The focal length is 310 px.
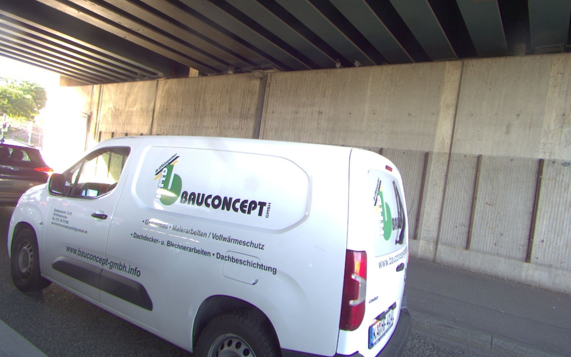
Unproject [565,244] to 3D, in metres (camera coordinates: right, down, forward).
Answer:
(5.33, 1.21, 5.91)

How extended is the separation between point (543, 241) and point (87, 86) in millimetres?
21714

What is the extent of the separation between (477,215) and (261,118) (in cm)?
641

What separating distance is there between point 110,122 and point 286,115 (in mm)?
9463

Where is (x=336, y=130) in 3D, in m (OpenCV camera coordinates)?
(1.38, -1.26, 8.57)

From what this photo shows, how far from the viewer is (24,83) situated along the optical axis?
68169mm

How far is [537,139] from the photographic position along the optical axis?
20.6 ft

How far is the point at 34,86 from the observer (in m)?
69.5

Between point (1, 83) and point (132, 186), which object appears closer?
point (132, 186)

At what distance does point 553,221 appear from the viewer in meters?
6.05

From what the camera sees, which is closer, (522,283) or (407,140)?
(522,283)

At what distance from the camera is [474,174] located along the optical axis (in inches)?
268

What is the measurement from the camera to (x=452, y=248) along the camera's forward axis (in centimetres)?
687

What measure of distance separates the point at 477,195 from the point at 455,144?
119 cm

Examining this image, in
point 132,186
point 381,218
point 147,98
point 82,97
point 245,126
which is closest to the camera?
point 381,218

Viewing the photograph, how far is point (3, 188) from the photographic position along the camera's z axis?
6297 millimetres

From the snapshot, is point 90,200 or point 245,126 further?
point 245,126

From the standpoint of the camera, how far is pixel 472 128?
688 centimetres

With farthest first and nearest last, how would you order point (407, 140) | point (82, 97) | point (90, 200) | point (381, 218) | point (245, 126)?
point (82, 97) > point (245, 126) > point (407, 140) > point (90, 200) > point (381, 218)

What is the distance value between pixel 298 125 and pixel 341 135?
140cm

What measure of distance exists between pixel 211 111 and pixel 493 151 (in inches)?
334

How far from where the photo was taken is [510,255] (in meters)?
6.33

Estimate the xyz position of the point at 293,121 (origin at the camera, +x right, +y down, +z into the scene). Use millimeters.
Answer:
(230, -1607, 9311)
